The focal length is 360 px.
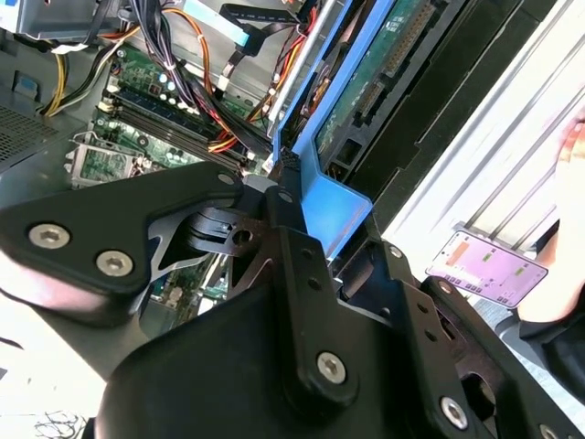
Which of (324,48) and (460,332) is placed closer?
(460,332)

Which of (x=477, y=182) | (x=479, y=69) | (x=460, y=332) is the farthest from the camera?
(x=477, y=182)

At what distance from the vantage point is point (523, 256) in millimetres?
470

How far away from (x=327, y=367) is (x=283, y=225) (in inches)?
1.84

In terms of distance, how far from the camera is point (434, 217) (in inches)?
17.57

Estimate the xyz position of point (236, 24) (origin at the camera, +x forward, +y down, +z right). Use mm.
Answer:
(183, -98, -28)

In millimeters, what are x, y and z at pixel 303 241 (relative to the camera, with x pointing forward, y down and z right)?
(94, 6, 3)

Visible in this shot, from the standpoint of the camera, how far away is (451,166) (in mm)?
415

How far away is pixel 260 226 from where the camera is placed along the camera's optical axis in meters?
0.11

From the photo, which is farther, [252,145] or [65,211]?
[252,145]

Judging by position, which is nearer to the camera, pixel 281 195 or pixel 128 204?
pixel 128 204

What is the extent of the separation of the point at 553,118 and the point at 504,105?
0.197 ft

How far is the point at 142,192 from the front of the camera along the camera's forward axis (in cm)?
8.7

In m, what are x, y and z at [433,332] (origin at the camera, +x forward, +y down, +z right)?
(0.085, 0.027, 0.034)

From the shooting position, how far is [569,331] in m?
0.53

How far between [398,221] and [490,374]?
14.50 inches

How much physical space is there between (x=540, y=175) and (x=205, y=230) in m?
0.45

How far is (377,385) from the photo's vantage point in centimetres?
7.2

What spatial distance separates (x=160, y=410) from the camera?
0.164 feet

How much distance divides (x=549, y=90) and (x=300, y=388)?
0.45 metres

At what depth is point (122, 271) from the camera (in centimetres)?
6.6

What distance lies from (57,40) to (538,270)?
0.58 m

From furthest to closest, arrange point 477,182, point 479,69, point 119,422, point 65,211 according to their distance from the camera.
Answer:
point 477,182 > point 479,69 > point 65,211 > point 119,422
